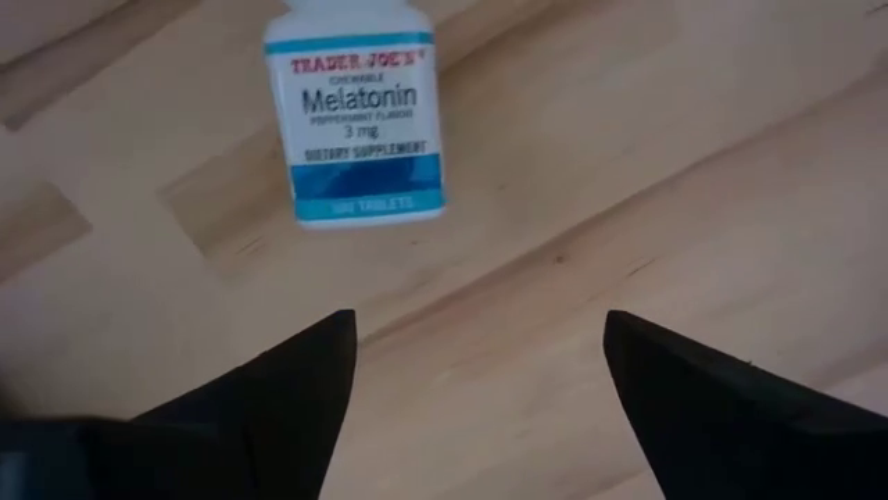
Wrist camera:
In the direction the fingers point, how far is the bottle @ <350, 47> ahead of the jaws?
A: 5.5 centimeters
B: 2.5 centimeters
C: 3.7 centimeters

C

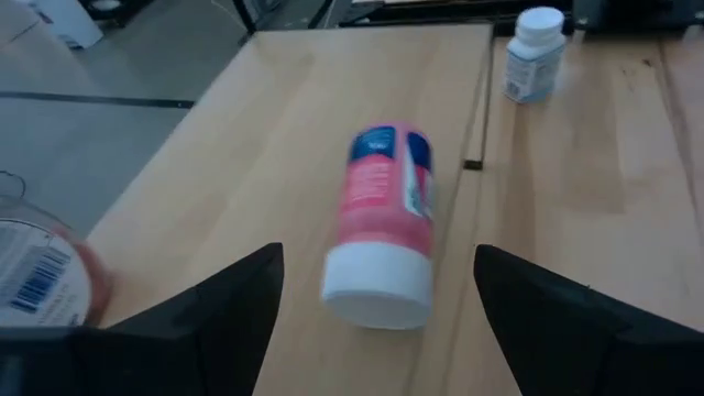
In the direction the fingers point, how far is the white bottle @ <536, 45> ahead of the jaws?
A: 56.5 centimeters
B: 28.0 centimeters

B

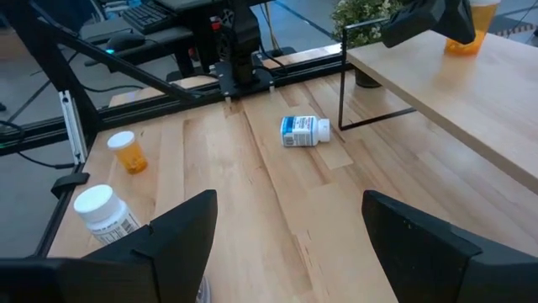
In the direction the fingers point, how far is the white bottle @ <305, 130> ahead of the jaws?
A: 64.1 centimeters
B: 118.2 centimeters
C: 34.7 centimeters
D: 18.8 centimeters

C

